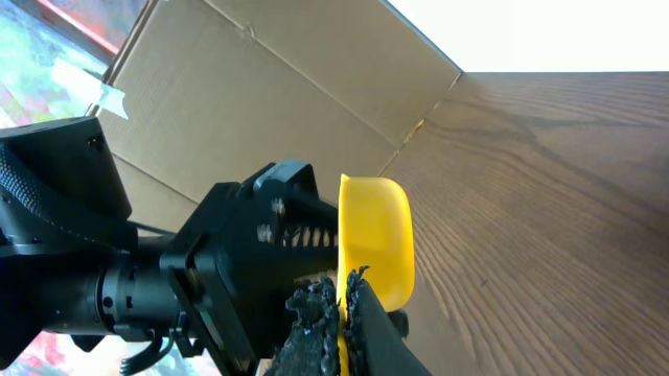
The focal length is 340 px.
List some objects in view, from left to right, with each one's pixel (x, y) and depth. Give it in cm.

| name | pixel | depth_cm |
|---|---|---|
| brown cardboard sheet | [206, 103] | 72.1 |
| brown cardboard sheet | [360, 53] | 71.8 |

